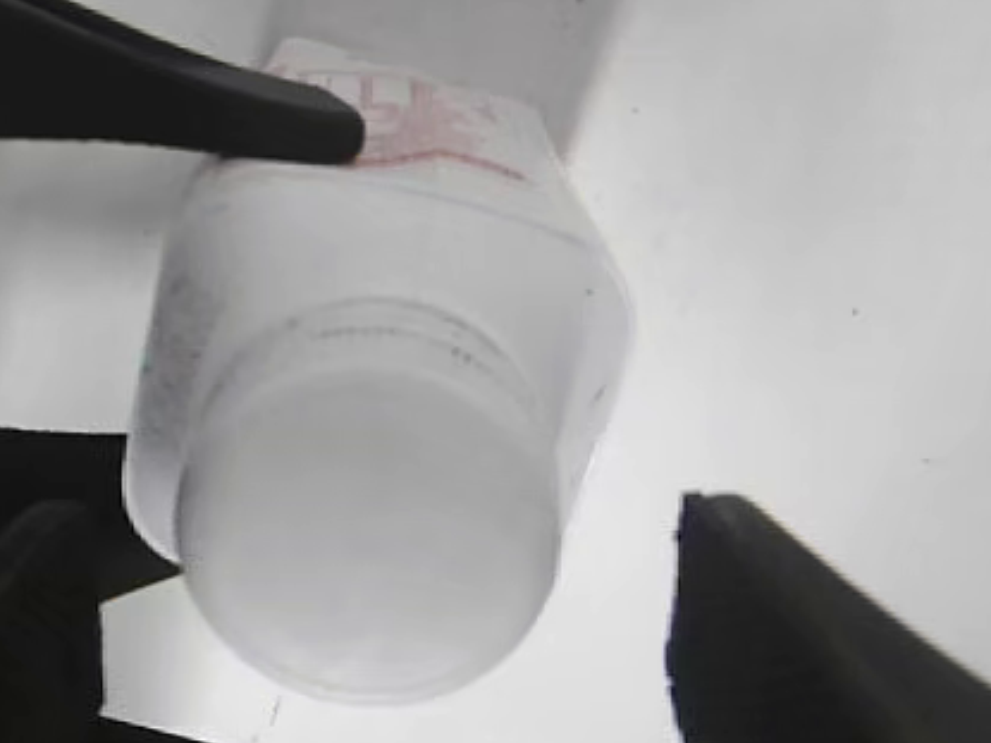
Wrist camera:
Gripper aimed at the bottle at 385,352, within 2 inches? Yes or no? Yes.
